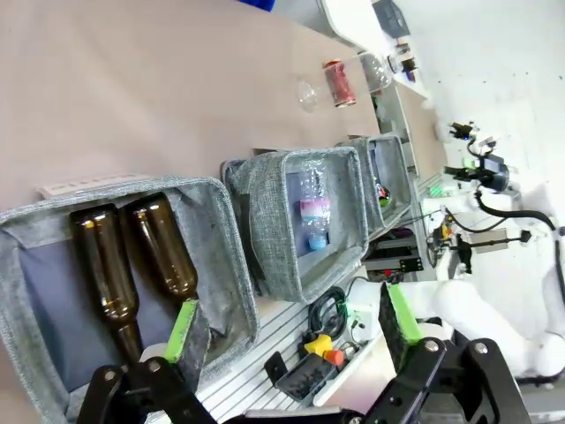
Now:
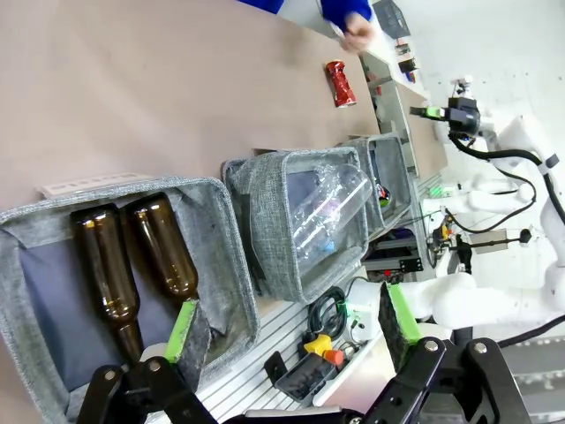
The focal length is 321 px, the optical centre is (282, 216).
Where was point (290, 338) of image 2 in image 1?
[291, 338]
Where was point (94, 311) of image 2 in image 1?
[94, 311]
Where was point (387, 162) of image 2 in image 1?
[387, 161]
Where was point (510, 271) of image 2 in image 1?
[511, 271]
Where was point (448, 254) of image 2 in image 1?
[449, 254]
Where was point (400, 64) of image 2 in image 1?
[400, 63]
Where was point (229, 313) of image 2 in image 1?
[228, 313]
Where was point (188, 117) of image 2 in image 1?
[187, 117]
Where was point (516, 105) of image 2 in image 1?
[516, 104]
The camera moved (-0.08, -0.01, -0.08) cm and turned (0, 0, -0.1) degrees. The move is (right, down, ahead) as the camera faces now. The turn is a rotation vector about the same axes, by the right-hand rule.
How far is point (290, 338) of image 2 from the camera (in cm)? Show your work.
Same point in image 1: (291, 338)
Lens distortion: too large to triangulate
Depth ≈ 77.0 cm
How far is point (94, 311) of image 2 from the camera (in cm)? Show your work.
Same point in image 1: (94, 311)
Lens distortion: too large to triangulate
Depth ≈ 30.7 cm
